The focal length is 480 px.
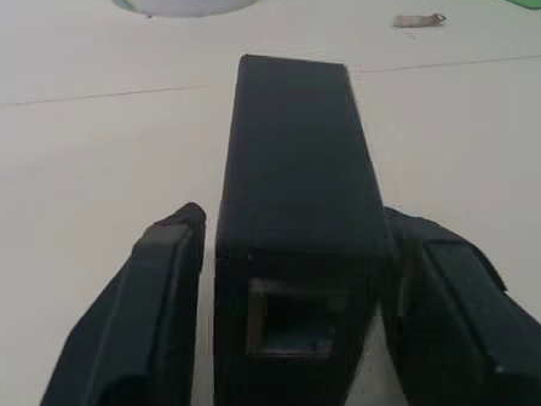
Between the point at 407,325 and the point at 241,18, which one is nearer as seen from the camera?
the point at 407,325

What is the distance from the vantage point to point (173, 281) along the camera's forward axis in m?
0.073

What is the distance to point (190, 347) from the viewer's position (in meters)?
0.087

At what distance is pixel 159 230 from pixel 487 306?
2.20 inches

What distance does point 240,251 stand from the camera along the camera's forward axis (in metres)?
0.067

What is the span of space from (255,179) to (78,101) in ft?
0.469

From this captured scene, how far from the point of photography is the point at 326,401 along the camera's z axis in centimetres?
8.1

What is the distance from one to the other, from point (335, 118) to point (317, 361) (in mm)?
47

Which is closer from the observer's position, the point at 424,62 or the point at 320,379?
the point at 320,379

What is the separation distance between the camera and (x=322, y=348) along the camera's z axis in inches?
2.87

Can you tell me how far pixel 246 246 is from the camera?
0.218ft

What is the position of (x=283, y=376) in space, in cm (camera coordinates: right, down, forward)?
(0.2, 2.7, 7.7)

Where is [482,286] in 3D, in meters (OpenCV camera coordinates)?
(0.031, 0.012, 0.072)

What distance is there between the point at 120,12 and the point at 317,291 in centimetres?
25.2

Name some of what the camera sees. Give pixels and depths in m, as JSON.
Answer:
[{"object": "small black box", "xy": [297, 192], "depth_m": 0.075}]

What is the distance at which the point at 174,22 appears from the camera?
26.0 cm

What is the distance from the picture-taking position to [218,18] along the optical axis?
0.878ft

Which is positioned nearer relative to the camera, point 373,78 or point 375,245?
point 375,245
